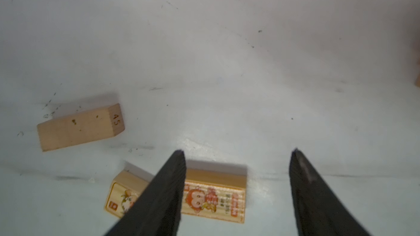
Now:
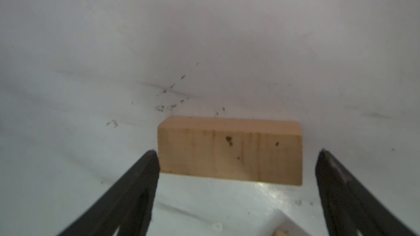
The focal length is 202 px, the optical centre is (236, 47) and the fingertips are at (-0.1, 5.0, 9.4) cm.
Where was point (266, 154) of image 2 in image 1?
[93, 124]
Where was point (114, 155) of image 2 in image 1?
[24, 154]
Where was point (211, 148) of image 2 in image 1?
[66, 129]
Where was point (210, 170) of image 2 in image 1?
[68, 141]
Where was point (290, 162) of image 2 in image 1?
[105, 124]
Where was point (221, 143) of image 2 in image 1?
[70, 124]
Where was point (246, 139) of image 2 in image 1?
[81, 118]
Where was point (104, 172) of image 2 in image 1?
[20, 167]
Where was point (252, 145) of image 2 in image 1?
[85, 120]
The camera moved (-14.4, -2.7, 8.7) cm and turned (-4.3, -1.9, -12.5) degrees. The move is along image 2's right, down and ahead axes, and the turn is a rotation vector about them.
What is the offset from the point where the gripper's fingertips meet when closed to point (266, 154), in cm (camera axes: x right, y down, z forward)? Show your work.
Match in image 1: (93, 124)
Lens distortion: small
Without the rotation = (93, 124) rotated by (4.3, 1.9, 12.5) degrees = (94, 75)
Shift in x = 94 − 266 = -172 px
Pixels from centre = 94 − 236 = -142 px
Depth = (focal length × move right − pixels from centre × move ahead) ÷ shift = (202 × (-14.4) − (-142) × 8.7) ÷ (-172) = (-2908.8 − (-1235.4)) ÷ (-172) = -1673.4 ÷ (-172) = 9.7 cm
Right of the camera ≈ 1.4 cm
Down from the camera ≈ 4.9 cm
Offset = (right, down, depth) − fingertips = (1.4, 4.9, 9.7) − (-0.1, 5.0, 9.4) = (1.5, -0.1, 0.3) cm
Between the fingers? yes
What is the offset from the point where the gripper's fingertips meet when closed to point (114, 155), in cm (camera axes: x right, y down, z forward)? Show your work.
Match in image 1: (24, 154)
Lens distortion: small
Without the rotation = (24, 154) rotated by (4.3, 1.9, 12.5) degrees = (28, 88)
Shift in x = 28 − 114 = -86 px
Pixels from centre = 28 − 236 = -208 px
Depth = (focal length × move right − pixels from centre × move ahead) ÷ shift = (202 × (-14.4) − (-208) × 8.7) ÷ (-86) = (-2908.8 − (-1809.6)) ÷ (-86) = -1099.2 ÷ (-86) = 12.8 cm
Right of the camera ≈ -7.8 cm
Down from the camera ≈ 6.5 cm
Offset = (right, down, depth) − fingertips = (-7.8, 6.5, 12.8) − (-0.1, 5.0, 9.4) = (-7.7, 1.5, 3.4) cm
Between the fingers? no
